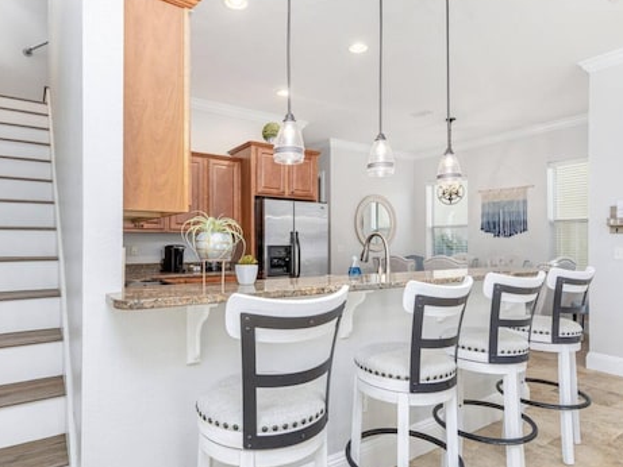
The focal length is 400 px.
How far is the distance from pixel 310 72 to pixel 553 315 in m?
3.15

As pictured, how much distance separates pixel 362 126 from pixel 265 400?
5.30 m

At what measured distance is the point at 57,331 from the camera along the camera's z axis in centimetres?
199

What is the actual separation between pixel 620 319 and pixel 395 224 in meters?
3.92

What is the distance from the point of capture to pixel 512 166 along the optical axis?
21.3 ft

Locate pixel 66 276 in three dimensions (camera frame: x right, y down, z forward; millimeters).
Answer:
(-1244, 217, 1991)

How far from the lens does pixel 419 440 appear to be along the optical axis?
7.91 ft

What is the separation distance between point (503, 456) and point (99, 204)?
257 centimetres

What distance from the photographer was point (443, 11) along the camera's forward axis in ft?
10.5

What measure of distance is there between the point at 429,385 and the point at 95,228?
4.58 ft

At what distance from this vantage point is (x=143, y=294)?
1.37 metres

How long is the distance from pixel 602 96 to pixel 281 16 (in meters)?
3.20

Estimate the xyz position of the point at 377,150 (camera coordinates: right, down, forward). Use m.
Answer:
(0.43, -0.54, 2.70)

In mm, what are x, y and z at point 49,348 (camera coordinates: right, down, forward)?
(-1266, 558, 1875)

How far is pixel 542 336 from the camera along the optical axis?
96.6 inches

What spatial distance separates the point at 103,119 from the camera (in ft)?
4.58

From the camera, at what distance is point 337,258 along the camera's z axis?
6.65 m

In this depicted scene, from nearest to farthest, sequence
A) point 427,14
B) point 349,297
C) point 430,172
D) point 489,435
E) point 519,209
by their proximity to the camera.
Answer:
1. point 349,297
2. point 489,435
3. point 427,14
4. point 519,209
5. point 430,172

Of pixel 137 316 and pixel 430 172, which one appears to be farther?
pixel 430 172

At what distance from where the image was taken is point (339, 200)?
263 inches

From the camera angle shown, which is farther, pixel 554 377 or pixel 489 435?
pixel 554 377

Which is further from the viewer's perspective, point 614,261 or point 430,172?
point 430,172

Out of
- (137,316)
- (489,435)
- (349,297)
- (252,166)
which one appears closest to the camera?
(137,316)
